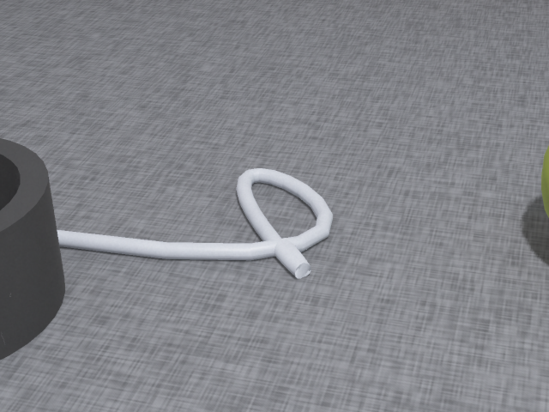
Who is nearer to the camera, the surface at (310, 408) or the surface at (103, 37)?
the surface at (310, 408)

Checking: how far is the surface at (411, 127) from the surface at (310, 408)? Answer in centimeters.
about 21.6 centimetres

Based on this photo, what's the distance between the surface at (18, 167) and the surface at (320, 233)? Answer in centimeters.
about 12.2 centimetres

